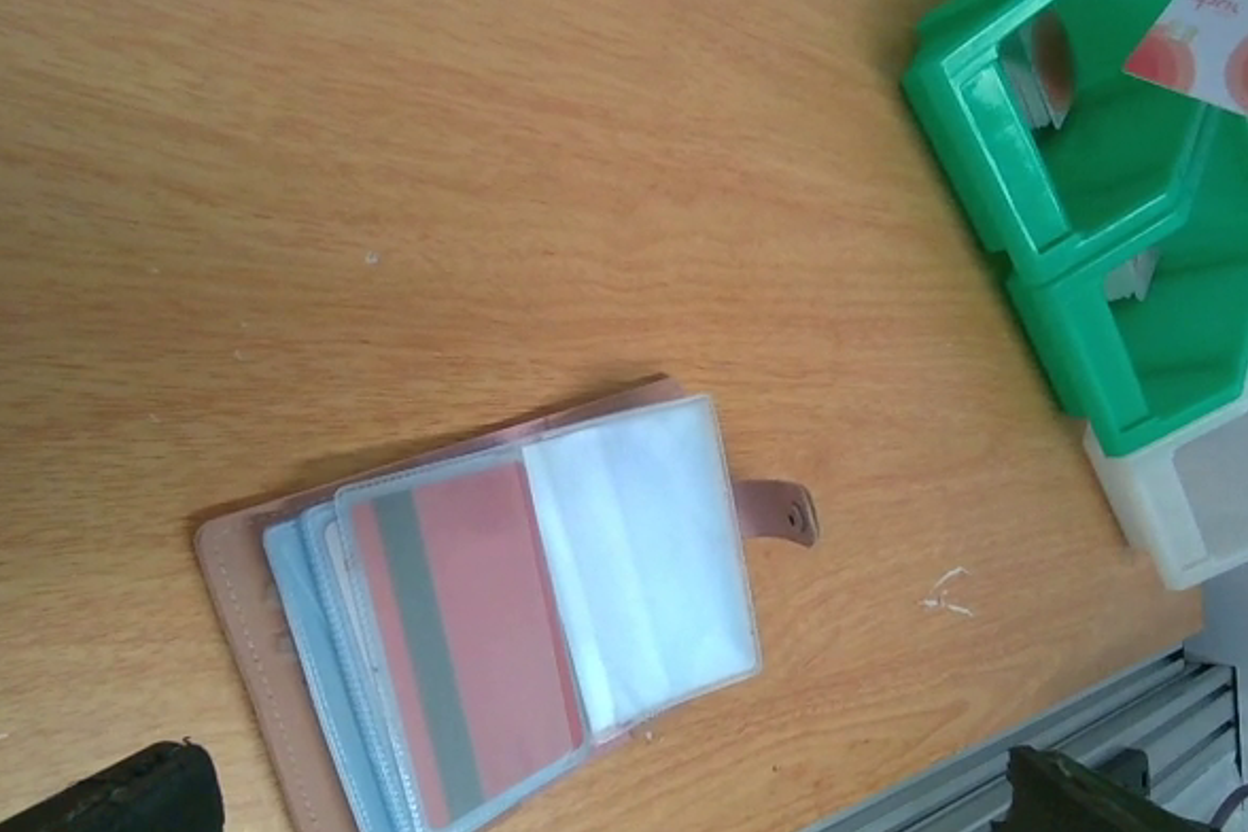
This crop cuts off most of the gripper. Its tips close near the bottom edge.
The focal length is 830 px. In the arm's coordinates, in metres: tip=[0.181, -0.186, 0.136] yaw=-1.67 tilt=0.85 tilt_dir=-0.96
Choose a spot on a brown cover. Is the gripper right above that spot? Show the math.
Brown cover: at (268, 697)
Where the gripper would land: (252, 667)
Gap right in the image ≈ 0.004 m
Gap up in the image ≈ -0.007 m
Image right, in the arm's axes = (cos(yaw), sin(yaw)) = (cos(-1.67), sin(-1.67)) = (-0.099, -0.995)
Image up, in the arm's axes = (-sin(yaw), cos(yaw)) = (0.995, -0.099)
Move = gap right × image right + gap up × image up = 0.004 × (-0.099, -0.995) + (-0.007) × (0.995, -0.099) = (-0.007, -0.003) m
New position = tip + move = (0.181, -0.186) + (-0.007, -0.003) = (0.174, -0.189) m
Length of the move = √((-0.007)² + (-0.003)²) = 0.008 m
Lined up (within 0.02 m)? 0.008 < 0.02, so yes
